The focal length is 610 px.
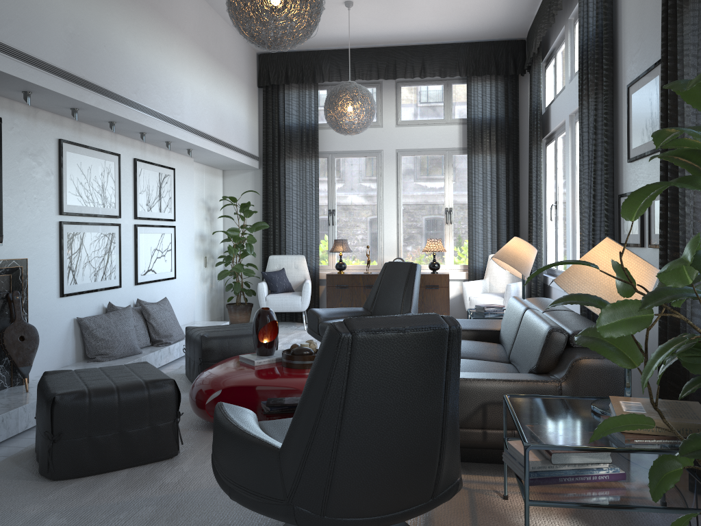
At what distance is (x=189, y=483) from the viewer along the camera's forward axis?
254 centimetres

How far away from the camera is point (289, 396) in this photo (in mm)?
3869

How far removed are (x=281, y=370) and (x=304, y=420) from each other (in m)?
1.73

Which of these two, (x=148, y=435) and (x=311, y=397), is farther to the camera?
(x=148, y=435)

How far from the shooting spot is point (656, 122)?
3182 millimetres

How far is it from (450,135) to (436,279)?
1.77 metres

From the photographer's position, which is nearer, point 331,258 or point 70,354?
point 70,354

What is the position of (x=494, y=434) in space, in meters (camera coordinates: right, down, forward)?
(0.59, 0.81, 2.50)

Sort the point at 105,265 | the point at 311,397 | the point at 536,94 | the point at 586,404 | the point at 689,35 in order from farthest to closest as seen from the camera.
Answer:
the point at 536,94
the point at 105,265
the point at 689,35
the point at 586,404
the point at 311,397

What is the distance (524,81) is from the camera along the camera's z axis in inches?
280

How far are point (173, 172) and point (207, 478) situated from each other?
390cm

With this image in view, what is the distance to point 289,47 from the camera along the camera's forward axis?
324 cm

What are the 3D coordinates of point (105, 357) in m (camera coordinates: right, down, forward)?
(-1.77, 0.86, 4.38)

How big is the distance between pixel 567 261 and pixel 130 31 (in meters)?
4.00

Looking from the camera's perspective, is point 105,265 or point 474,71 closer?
point 105,265

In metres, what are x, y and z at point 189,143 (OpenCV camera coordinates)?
(-1.45, -0.86, 5.46)

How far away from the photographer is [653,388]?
10.8 feet

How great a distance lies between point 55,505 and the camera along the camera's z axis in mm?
2339

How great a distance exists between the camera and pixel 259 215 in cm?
758

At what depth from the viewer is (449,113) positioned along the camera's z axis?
7.24m

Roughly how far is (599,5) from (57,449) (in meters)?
4.04

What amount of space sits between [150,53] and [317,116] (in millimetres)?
2890

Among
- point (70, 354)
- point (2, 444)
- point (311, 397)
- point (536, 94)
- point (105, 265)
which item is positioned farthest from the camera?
point (536, 94)
